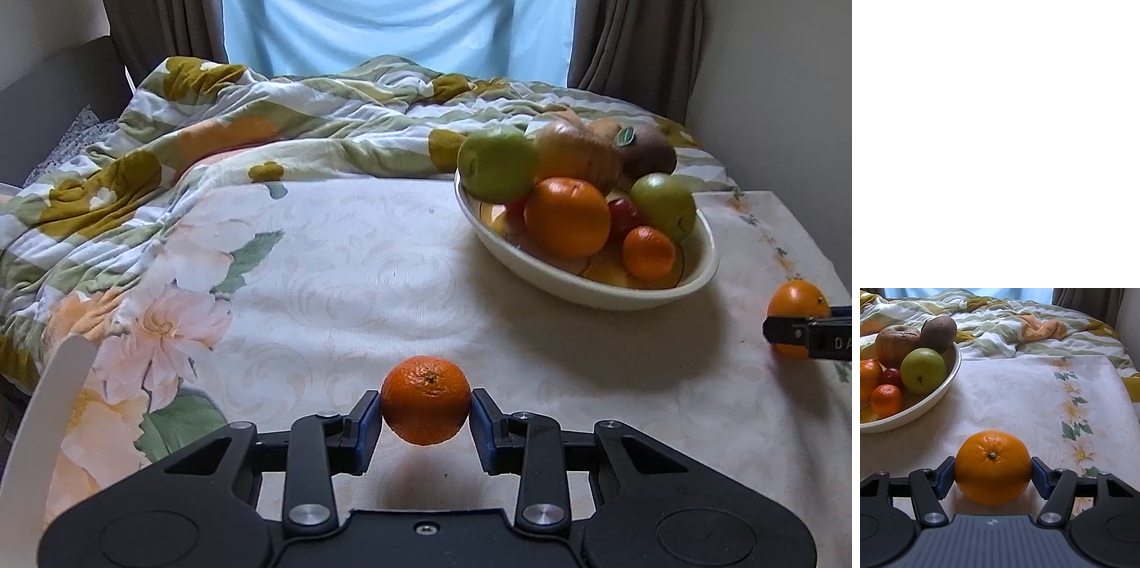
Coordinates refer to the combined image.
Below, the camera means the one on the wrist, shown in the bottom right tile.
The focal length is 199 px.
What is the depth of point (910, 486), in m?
0.083
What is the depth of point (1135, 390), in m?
0.371
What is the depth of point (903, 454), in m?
0.175
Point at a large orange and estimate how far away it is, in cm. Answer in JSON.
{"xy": [993, 466], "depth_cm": 11.1}
